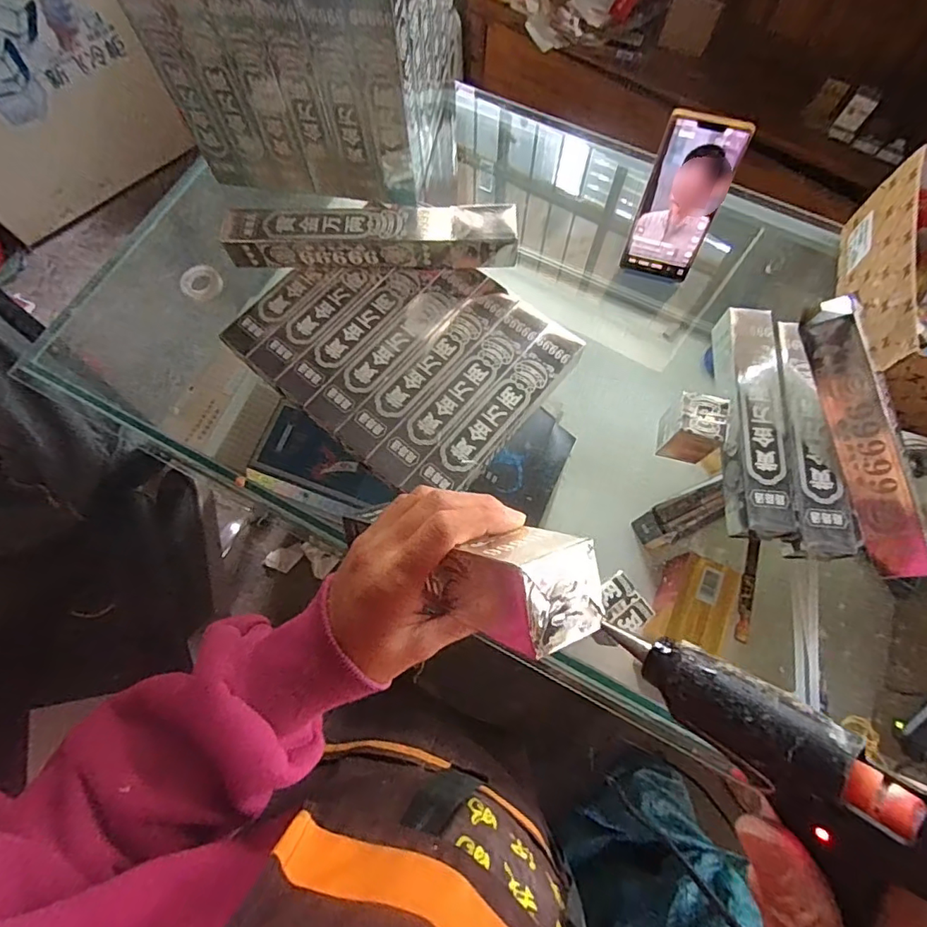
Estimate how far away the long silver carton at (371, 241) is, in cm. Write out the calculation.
Opposite edges: (222, 235), (517, 235)
True size across the line of sight ≈ 30.1 cm
Size in pixels = 517 − 222 = 295 px
Focal length ≈ 520 px
Distance = focal length × true size ÷ size in pixels = 520 × 30.1 ÷ 295 = 53.1 cm
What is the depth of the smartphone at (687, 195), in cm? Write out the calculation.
Opposite edges: (716, 116), (659, 277)
True size across the line of sight ≈ 17.3 cm
Size in pixels = √((716 − 659)² + (277 − 116)²) = 171 px
Distance = focal length × true size ÷ size in pixels = 520 × 17.3 ÷ 171 = 52.6 cm
